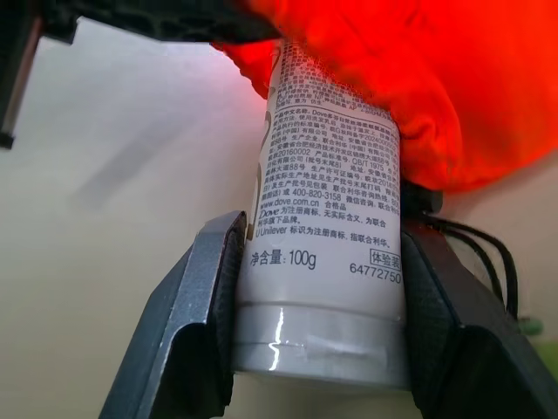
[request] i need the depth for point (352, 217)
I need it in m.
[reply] Approximately 0.075 meters.
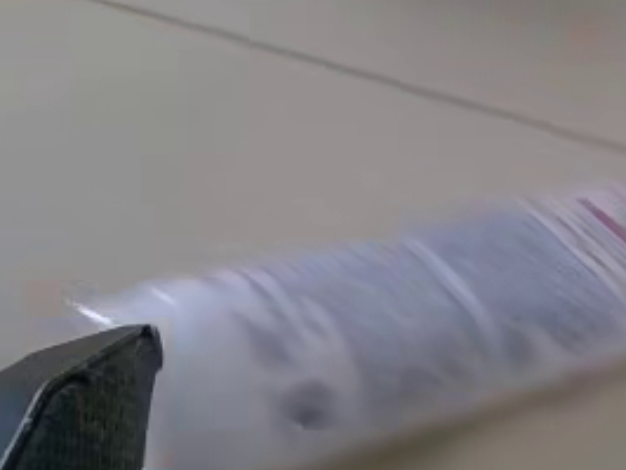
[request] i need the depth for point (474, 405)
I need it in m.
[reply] Approximately 0.184 meters.
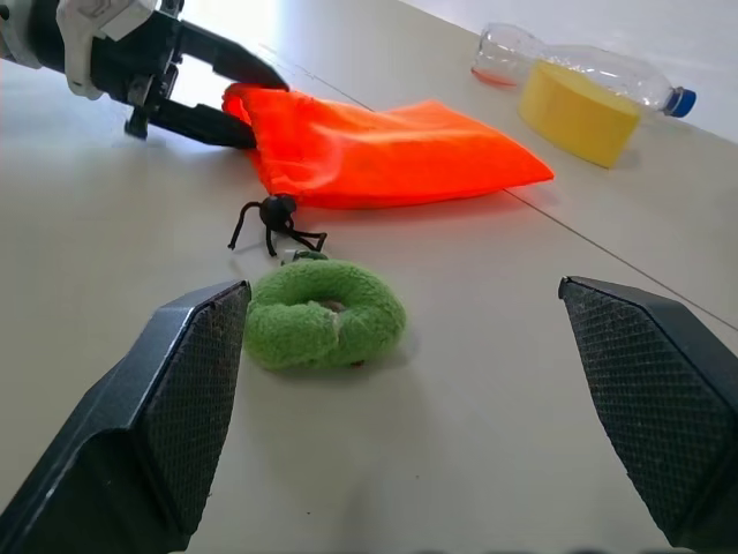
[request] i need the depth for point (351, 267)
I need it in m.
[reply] Approximately 0.200 meters.
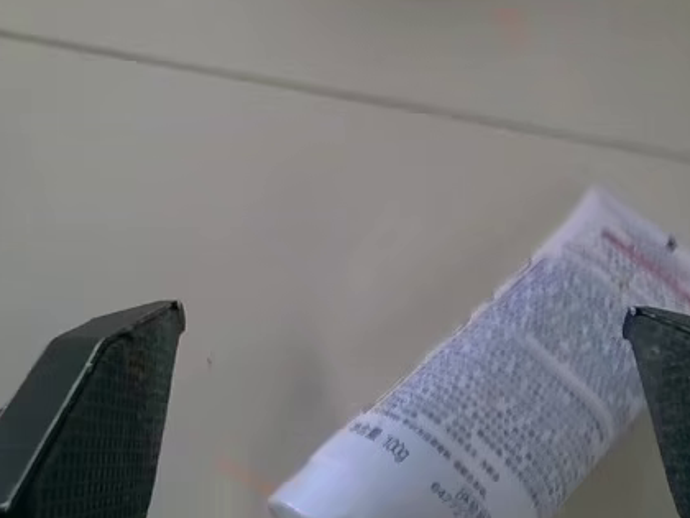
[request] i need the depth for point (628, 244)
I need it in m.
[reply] Approximately 0.204 meters.
